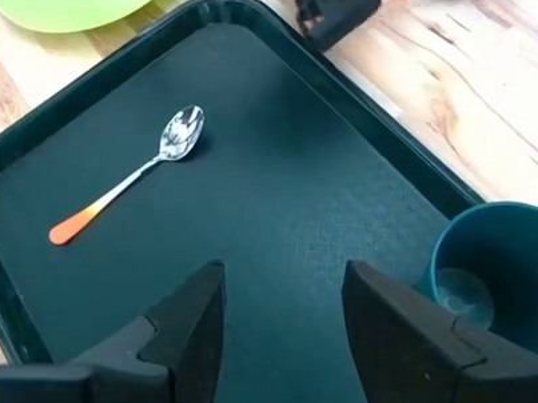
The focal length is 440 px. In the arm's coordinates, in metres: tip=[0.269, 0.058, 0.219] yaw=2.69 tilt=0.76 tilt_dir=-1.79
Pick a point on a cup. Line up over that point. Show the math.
Cup: pixel (515, 275)
Where the gripper would land: (326, 347)
Error right in the picture: about 0.126 m
Error up in the picture: about 0.041 m
Picture right, in the arm's axes = (cos(yaw), sin(yaw)) = (cos(2.69), sin(2.69)) = (-0.900, 0.436)
Picture up, in the arm's axes = (-sin(yaw), cos(yaw)) = (-0.436, -0.900)
Move = error right * picture right + error up * picture up = 0.126 * (-0.900, 0.436) + 0.041 * (-0.436, -0.900) = (-0.131, 0.018) m
New position = tip + move = (0.269, 0.058) + (-0.131, 0.018) = (0.138, 0.076) m
Distance to move = sqrt((-0.131)^2 + 0.018^2) = 0.132 m
Lined up before the move (within 0.02 m)? 0.132 >= 0.02, so no
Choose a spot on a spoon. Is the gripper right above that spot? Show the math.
Spoon: pixel (183, 128)
Where the gripper would land: (326, 347)
Error right in the picture: about -0.116 m
Error up in the picture: about 0.188 m
Picture right, in the arm's axes = (cos(yaw), sin(yaw)) = (cos(2.69), sin(2.69)) = (-0.900, 0.436)
Picture up, in the arm's axes = (-sin(yaw), cos(yaw)) = (-0.436, -0.900)
Move = error right * picture right + error up * picture up = -0.116 * (-0.900, 0.436) + 0.188 * (-0.436, -0.900) = (0.022, -0.220) m
New position = tip + move = (0.269, 0.058) + (0.022, -0.220) = (0.291, -0.162) m
Distance to move = sqrt(0.022^2 + (-0.220)^2) = 0.221 m
Lined up (within 0.02 m)? 0.221 >= 0.02, so no
